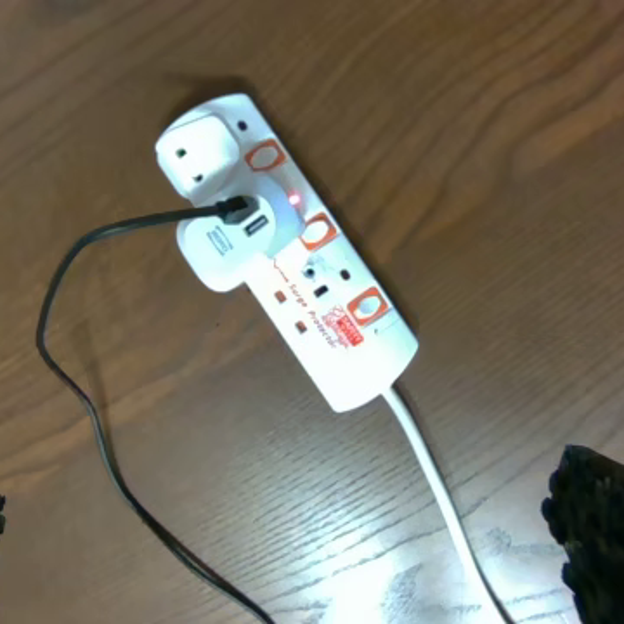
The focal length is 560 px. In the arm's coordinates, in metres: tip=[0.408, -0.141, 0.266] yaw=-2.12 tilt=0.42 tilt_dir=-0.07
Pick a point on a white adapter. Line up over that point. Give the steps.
White adapter: pixel (285, 252)
Spot straight below the gripper: (332, 343)
Error right in the image ≈ -0.028 m
Error up in the image ≈ 0.054 m
Image right, in the arm's axes = (cos(yaw), sin(yaw)) = (cos(-2.12), sin(-2.12)) = (-0.522, -0.853)
Image up, in the arm's axes = (-sin(yaw), cos(yaw)) = (0.853, -0.522)
Move = error right * image right + error up * image up = -0.028 * (-0.522, -0.853) + 0.054 * (0.853, -0.522) = (0.061, -0.004) m
New position = tip + move = (0.408, -0.141) + (0.061, -0.004) = (0.469, -0.145) m
Length of the move = sqrt(0.061^2 + (-0.004)^2) = 0.061 m
Lined up before the move (within 0.02 m)? 0.061 >= 0.02, so no
